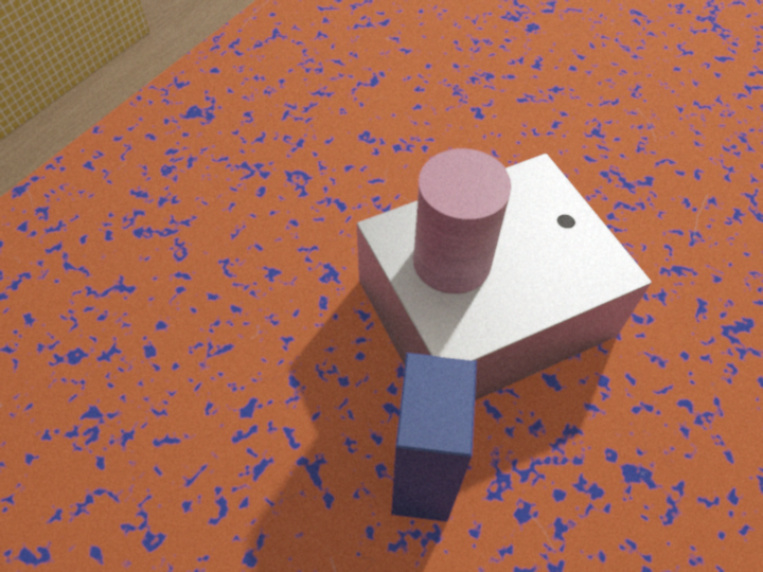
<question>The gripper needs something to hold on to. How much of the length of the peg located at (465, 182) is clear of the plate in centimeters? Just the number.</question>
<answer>6.1</answer>
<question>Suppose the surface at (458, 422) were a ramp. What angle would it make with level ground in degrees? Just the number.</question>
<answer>0</answer>
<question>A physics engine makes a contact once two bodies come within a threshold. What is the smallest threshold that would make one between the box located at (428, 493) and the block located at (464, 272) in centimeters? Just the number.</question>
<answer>1.3</answer>
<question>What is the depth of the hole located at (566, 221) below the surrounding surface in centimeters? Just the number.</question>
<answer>0.9</answer>
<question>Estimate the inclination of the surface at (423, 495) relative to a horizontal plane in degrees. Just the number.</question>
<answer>90</answer>
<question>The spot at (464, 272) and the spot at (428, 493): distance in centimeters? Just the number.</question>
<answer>10.4</answer>
